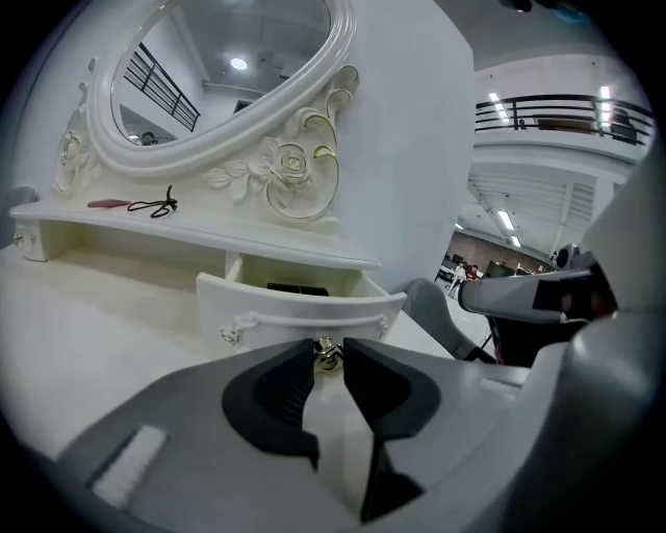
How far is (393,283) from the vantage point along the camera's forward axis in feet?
1.490

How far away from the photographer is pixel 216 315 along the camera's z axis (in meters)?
0.094

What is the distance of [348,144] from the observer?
27.1 centimetres

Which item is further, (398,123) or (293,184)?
(398,123)

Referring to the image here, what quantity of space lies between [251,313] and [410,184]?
1.435ft

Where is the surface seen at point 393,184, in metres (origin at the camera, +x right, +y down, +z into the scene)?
(0.149, -0.191, 0.340)

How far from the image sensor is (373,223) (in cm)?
35.8

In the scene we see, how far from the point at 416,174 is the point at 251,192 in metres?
0.394

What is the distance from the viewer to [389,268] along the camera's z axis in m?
0.428

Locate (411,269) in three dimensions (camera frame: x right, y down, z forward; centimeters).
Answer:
(25.1, 1.6, 46.4)

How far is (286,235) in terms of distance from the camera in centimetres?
19.7

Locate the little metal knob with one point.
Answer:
(327,354)

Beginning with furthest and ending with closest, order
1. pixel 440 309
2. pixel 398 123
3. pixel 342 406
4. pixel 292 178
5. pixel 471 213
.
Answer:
1. pixel 471 213
2. pixel 440 309
3. pixel 398 123
4. pixel 292 178
5. pixel 342 406

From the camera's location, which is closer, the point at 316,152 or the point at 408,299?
the point at 316,152

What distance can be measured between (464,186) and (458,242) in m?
5.812

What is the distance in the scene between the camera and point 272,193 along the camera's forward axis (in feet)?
0.738

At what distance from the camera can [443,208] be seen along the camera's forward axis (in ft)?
1.421

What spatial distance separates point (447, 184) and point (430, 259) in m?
0.256
